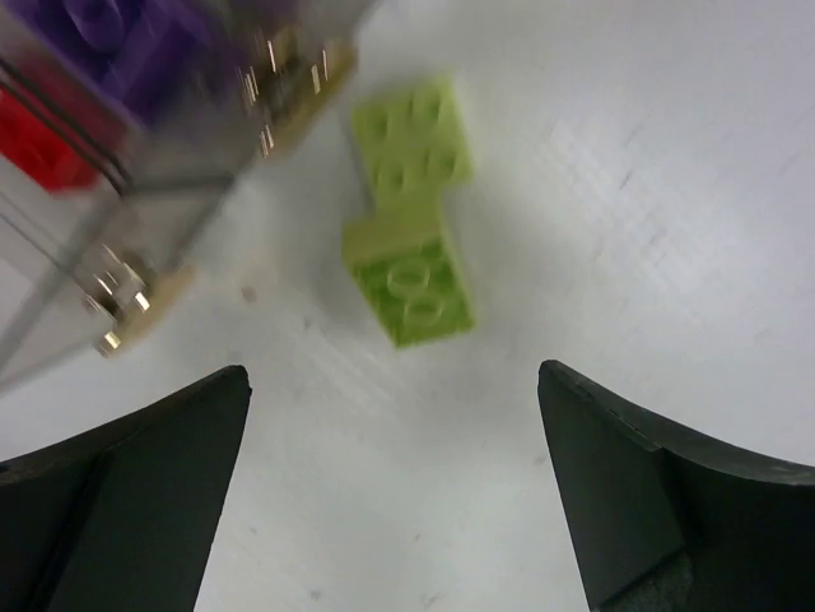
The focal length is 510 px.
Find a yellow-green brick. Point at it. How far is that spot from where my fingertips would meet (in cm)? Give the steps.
Where the fingertips would meet: pixel (392, 375), depth ≈ 14.9 cm
Yellow-green brick: pixel (397, 251), depth ≈ 14.8 cm
Ahead = object depth − fingertip depth = 14.8 − 14.9 = -0.1 cm
Right of the fingertips ≈ 0.2 cm
Down from the fingertips ≈ -3.6 cm
Straight-line distance = √(ahead² + right² + down²) = √((-0.1)² + 0.2² + (-3.6)²) = 3.6 cm
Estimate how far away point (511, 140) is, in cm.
16.5
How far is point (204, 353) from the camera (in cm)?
20.1
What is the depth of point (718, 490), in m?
0.062
